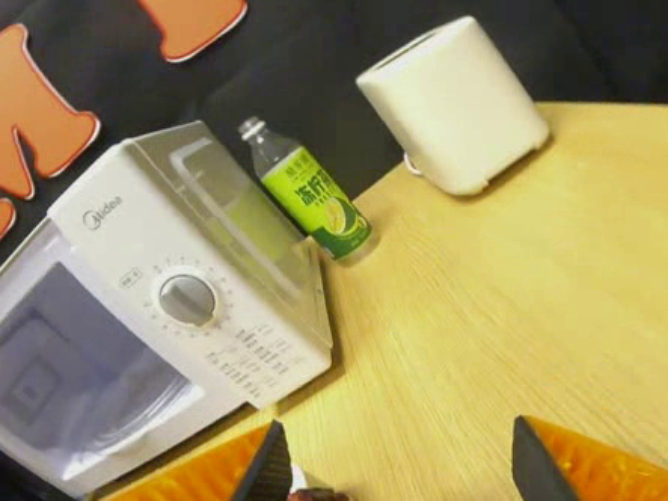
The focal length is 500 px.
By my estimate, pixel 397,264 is 455 mm from the camera.
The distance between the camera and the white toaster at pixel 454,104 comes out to 394 mm.
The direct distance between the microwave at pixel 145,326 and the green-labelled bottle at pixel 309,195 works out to 235 mm.
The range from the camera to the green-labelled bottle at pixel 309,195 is 502 mm.
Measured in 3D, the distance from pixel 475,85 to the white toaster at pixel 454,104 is 28 mm.
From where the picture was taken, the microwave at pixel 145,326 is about 352 mm away.
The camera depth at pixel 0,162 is 706 mm.
